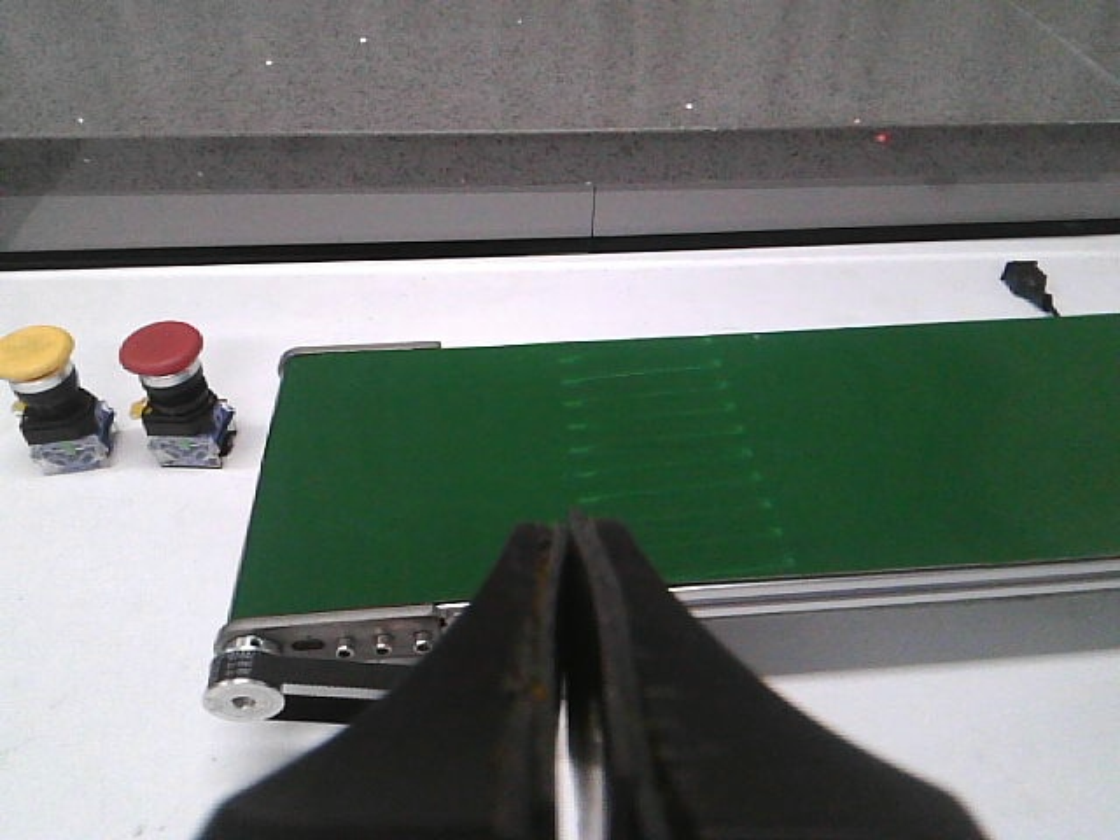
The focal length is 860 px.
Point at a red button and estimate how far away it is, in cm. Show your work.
Location: (165, 349)
Edge pixels: (121, 348), (202, 348)
Span in pixels = 202 - 121 = 81 px
Physical span ≈ 3.8 cm
Depth = focal length * physical span / span in pixels = 860 * 3.8 / 81 = 40.3 cm
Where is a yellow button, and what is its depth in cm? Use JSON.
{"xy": [32, 350], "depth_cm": 41.8}
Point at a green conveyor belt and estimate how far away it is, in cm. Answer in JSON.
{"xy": [938, 445], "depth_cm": 38.7}
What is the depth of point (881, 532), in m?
0.351
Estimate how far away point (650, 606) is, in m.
0.091
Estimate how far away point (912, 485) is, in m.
0.370
